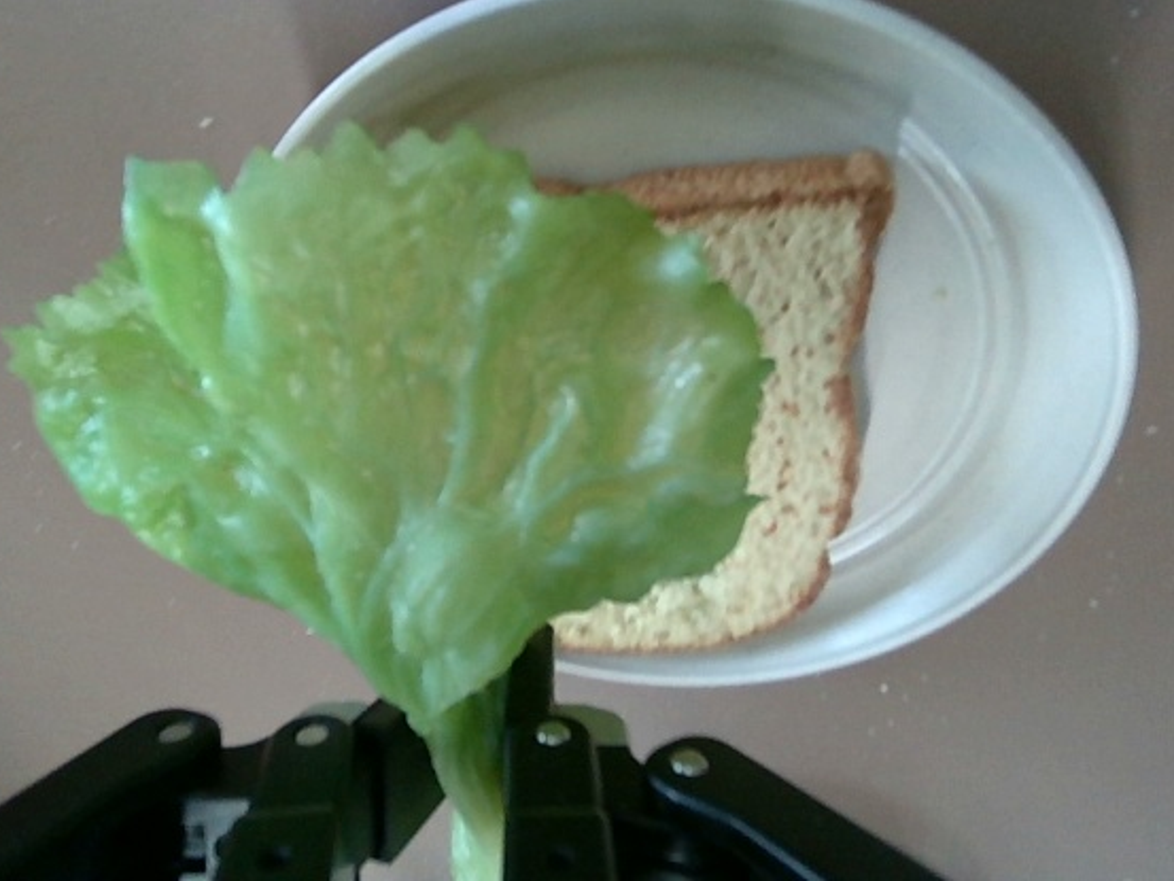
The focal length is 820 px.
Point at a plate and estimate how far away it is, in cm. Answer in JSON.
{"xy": [614, 68], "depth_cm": 16.1}
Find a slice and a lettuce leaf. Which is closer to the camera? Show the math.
Slice: pixel (792, 228), depth ≈ 16.2 cm
Lettuce leaf: pixel (425, 402), depth ≈ 11.5 cm
Comparison: 11.5 < 16.2
Closer to the camera: lettuce leaf
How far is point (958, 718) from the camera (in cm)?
28.7
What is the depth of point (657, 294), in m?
0.123
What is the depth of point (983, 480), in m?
0.202
